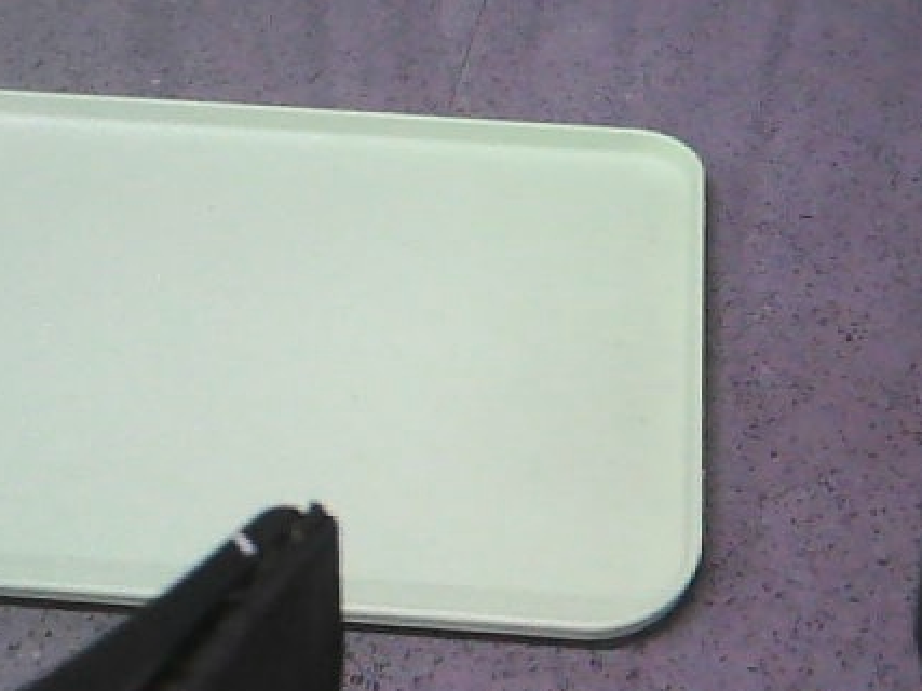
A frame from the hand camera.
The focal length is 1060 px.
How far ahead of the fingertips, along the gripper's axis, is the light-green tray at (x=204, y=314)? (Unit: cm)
Estimated 28.6 cm.

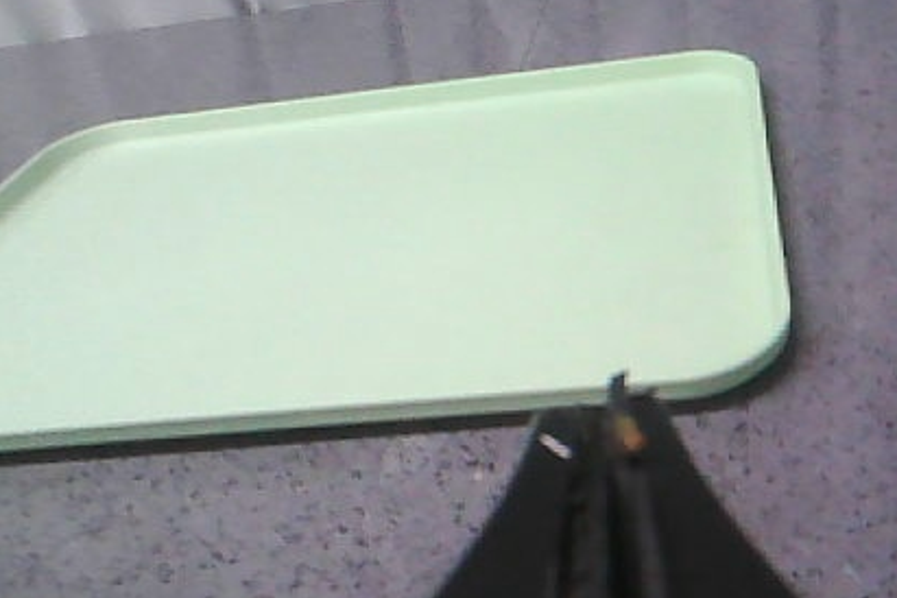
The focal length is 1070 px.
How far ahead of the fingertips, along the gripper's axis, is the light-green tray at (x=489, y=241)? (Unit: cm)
Estimated 29.7 cm.

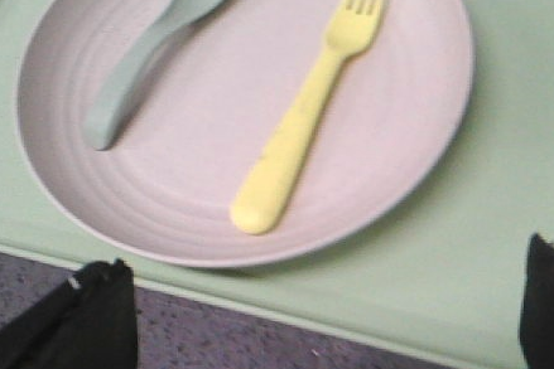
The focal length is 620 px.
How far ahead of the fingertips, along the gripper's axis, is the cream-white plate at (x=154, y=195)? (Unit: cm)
Estimated 17.3 cm.

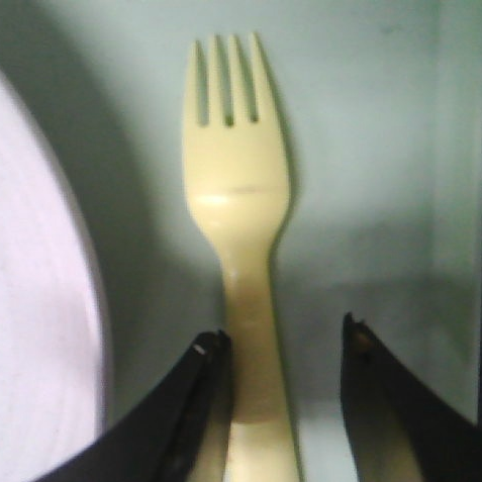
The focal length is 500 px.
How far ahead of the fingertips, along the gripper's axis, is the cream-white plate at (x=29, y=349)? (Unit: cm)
Estimated 2.1 cm.

